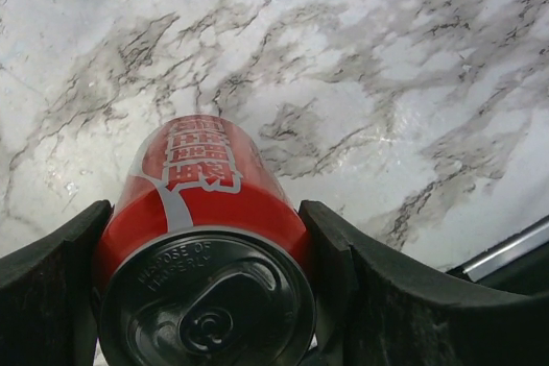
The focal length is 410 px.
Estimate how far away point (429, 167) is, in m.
0.225
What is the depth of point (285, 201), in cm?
11.6
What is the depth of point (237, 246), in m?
0.096
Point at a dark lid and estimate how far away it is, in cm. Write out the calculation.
Location: (207, 321)
Endpoints: (100, 318), (313, 318)
Span in the image = 313 - 100 = 213 px
Real span ≈ 5.2 cm
Distance from the camera = focal length · real span / span in the image = 410 · 5.2 / 213 = 10.0 cm
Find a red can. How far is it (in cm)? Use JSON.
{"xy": [201, 255], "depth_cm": 9.6}
